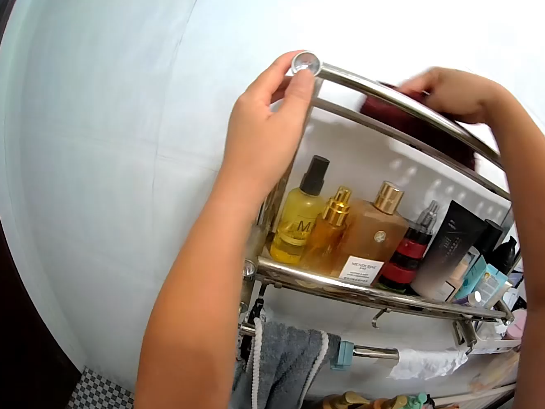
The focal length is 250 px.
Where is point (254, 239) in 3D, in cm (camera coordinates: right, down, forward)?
(-2.2, 4.2, 30.6)

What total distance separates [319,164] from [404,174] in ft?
0.52

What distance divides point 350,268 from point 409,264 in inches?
3.29

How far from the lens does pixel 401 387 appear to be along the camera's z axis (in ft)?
1.89

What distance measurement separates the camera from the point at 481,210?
344 millimetres

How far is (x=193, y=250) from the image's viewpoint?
0.16m

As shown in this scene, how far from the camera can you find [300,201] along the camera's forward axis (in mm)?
314

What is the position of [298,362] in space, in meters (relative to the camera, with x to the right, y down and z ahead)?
(0.031, 0.237, 0.326)

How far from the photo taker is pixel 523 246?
130mm

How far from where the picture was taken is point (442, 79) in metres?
0.19

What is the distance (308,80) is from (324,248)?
187 millimetres

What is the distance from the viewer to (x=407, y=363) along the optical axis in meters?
0.33

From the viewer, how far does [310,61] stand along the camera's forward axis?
0.587 feet

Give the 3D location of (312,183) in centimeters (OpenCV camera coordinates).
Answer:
(4.8, -2.6, 30.5)

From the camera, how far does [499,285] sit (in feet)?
0.87
